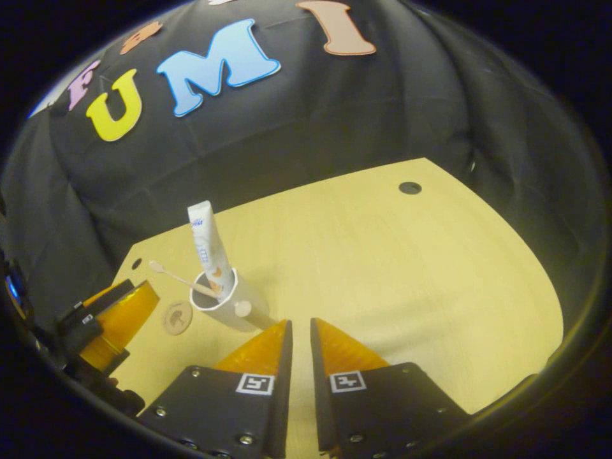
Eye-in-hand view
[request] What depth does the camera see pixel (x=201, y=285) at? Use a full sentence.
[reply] The distance between the camera and pixel (x=201, y=285) comes out to 0.255 meters.
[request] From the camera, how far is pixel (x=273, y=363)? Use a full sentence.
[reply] In this image, the depth of pixel (x=273, y=363) is roughly 0.082 meters.
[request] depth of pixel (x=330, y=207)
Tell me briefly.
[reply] The range from the camera to pixel (x=330, y=207) is 0.479 meters.
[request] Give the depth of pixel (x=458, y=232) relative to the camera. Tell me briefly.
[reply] The distance between the lens and pixel (x=458, y=232) is 0.310 meters.
